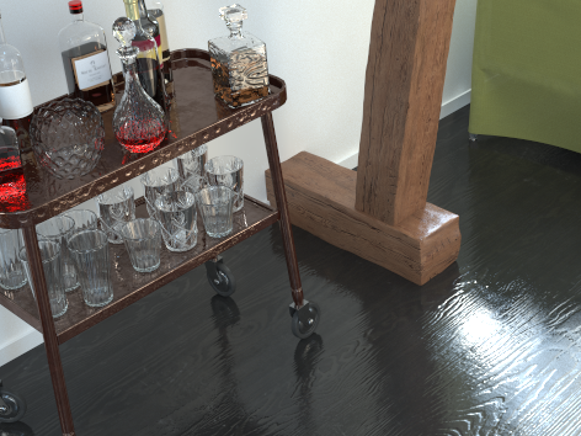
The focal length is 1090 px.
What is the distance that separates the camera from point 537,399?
2610mm

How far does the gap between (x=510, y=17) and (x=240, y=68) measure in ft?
4.38

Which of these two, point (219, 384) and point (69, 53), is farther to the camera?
point (219, 384)

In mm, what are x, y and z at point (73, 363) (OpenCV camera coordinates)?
(-564, 380, 2865)

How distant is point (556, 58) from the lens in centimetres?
338

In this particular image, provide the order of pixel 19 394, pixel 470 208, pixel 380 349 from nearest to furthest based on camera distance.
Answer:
pixel 19 394 → pixel 380 349 → pixel 470 208

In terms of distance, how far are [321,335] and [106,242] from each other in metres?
0.79

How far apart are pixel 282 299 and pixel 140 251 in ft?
2.27

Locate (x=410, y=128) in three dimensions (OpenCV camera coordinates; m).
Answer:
(0.32, -0.23, 2.86)

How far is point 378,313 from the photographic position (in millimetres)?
2952

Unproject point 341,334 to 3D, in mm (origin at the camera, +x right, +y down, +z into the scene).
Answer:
(136, 308, 2884)

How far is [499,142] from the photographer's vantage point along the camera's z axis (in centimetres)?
373

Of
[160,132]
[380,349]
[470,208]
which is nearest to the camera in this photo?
[160,132]

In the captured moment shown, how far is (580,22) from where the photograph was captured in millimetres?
3254

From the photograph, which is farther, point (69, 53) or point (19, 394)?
point (19, 394)

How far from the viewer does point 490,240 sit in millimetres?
3215

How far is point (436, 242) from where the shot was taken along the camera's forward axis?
9.92ft

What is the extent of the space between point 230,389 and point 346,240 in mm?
670

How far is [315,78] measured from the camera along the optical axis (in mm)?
3382

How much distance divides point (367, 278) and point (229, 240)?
0.65 m

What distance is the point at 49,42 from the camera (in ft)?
8.75

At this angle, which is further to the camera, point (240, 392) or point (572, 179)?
point (572, 179)

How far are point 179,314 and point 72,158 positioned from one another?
939 mm
